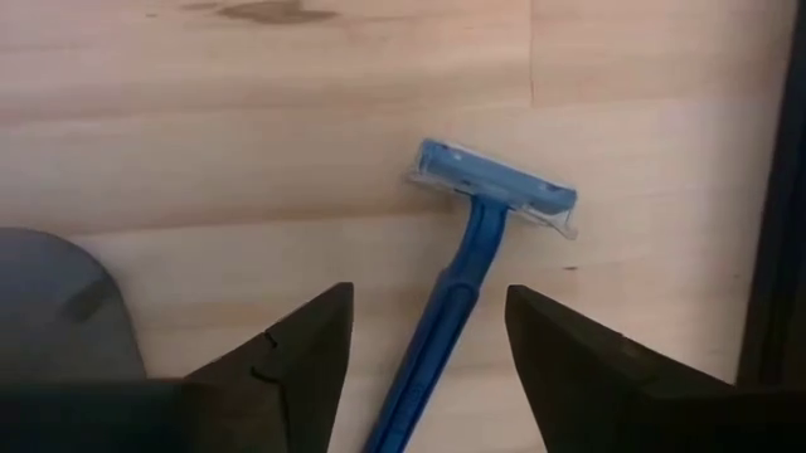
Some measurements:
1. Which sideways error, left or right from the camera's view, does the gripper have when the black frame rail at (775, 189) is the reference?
left
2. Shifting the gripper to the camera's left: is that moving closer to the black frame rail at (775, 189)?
no
